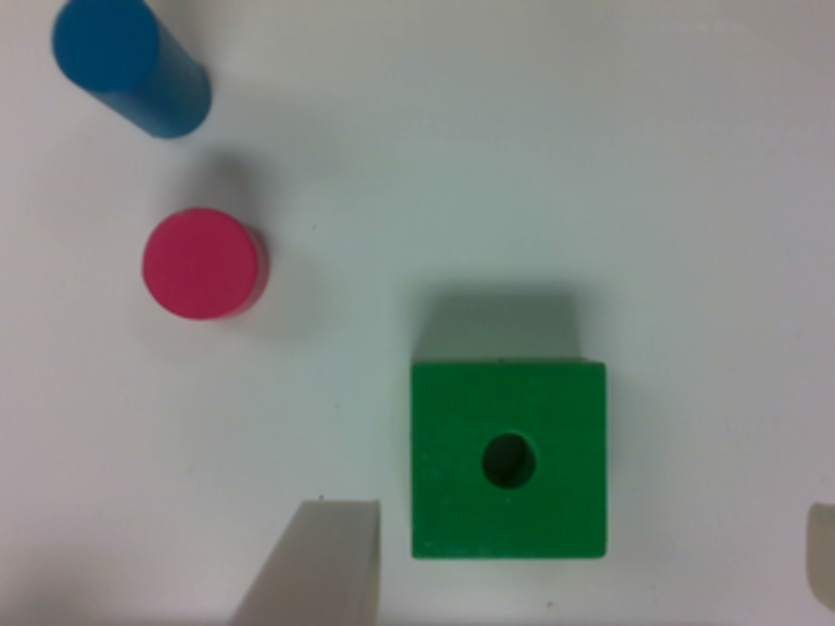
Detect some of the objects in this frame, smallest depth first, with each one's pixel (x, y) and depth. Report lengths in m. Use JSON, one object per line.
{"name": "blue cylinder", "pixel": [118, 53], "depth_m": 0.213}
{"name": "red cylinder", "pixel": [199, 264], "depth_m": 0.245}
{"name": "green cube", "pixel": [510, 457], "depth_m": 0.270}

